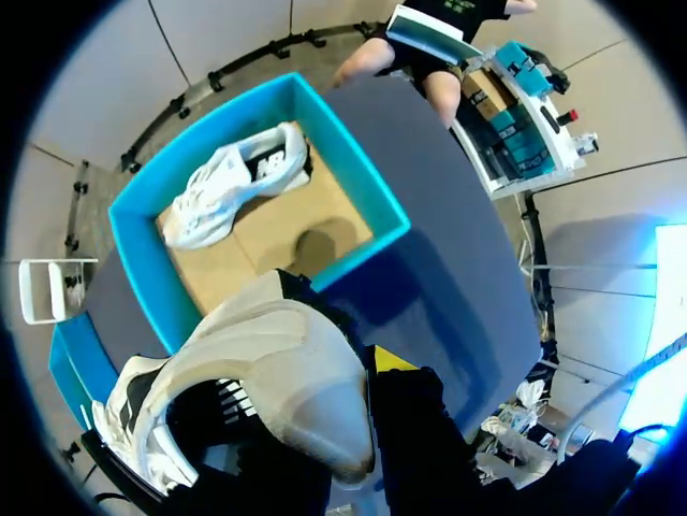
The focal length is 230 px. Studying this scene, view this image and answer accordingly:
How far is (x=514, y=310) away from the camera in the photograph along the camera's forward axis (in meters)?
0.501

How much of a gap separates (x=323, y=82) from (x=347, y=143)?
1303mm

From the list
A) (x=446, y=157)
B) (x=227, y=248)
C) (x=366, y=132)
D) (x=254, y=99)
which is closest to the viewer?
(x=254, y=99)

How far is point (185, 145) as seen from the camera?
228 mm

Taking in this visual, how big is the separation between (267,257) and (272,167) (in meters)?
0.153

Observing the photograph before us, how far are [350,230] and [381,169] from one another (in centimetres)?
14.2

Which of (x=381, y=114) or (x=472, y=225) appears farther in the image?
(x=472, y=225)

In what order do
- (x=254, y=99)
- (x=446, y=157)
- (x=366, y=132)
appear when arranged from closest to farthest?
1. (x=254, y=99)
2. (x=366, y=132)
3. (x=446, y=157)

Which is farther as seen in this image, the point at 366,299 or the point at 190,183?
the point at 366,299

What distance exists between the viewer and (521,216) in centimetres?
149.5

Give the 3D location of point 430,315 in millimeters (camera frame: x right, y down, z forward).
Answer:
(149, 105, 441)

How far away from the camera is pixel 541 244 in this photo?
1.533 meters

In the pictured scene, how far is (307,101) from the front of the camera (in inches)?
10.62

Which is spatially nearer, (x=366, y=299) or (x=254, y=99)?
(x=254, y=99)

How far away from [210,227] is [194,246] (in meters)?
0.058

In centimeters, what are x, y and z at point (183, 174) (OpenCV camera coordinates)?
(-30.2, -15.5, 27.9)

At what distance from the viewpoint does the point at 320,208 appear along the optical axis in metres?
0.386

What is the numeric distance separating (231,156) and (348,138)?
0.523ft

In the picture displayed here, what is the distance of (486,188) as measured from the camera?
4.198 feet

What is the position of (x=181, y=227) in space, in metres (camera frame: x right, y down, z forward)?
(-0.273, -0.057, 0.268)

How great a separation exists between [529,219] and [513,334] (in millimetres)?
1557

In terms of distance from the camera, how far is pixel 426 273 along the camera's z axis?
17.22 inches

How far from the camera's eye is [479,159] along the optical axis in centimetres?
124.0
